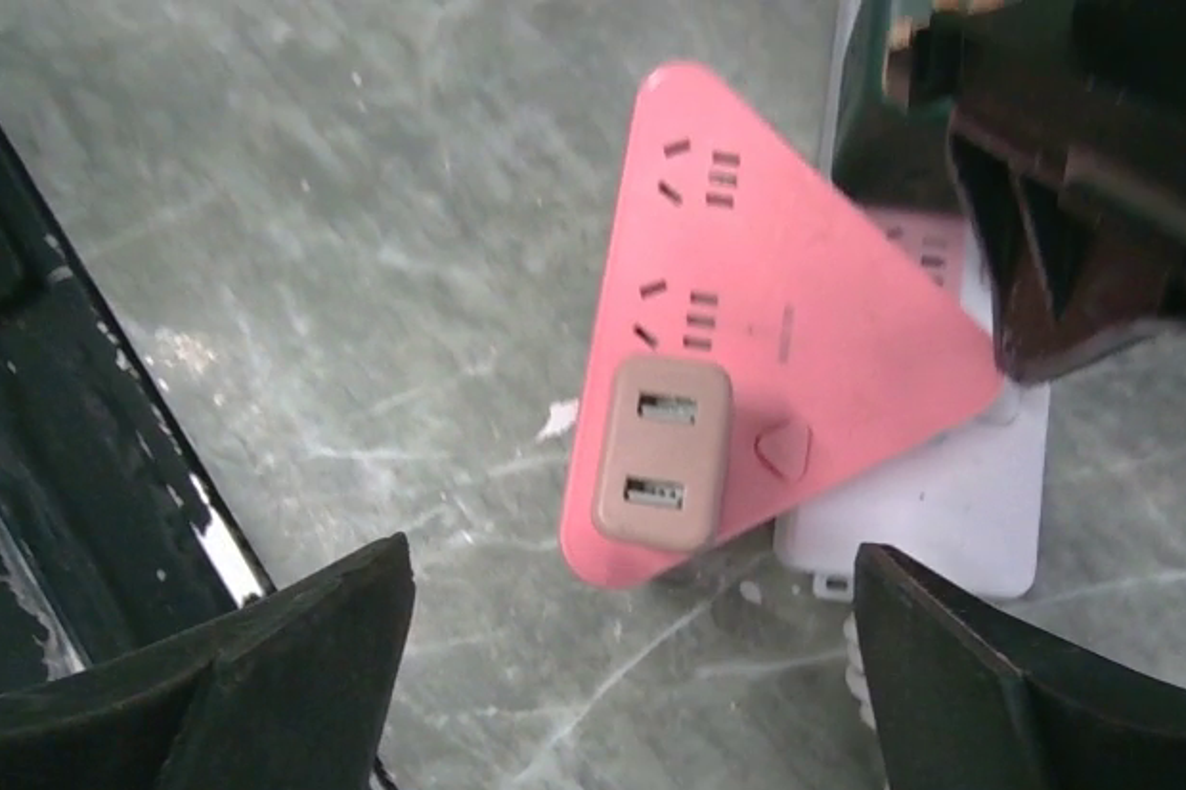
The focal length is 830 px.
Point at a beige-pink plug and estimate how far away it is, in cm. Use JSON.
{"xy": [662, 456], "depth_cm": 18.1}
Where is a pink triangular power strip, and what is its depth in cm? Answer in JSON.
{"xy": [743, 249], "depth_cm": 23.4}
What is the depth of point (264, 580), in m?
0.281
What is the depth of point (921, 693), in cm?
11.0
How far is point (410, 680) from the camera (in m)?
0.278
